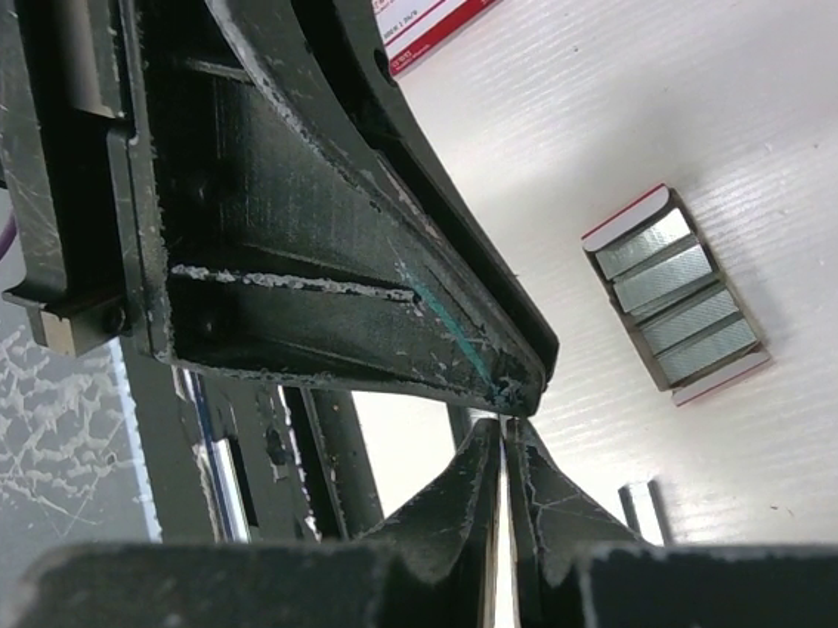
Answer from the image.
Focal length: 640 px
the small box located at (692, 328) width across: 1.6 inches
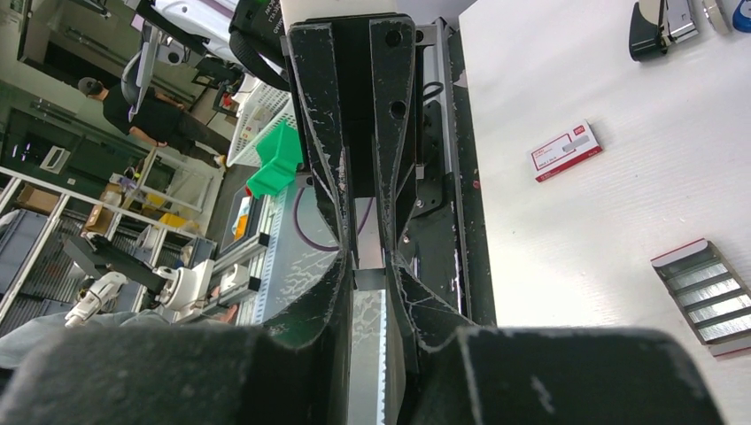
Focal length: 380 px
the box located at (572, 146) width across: 1.5 inches
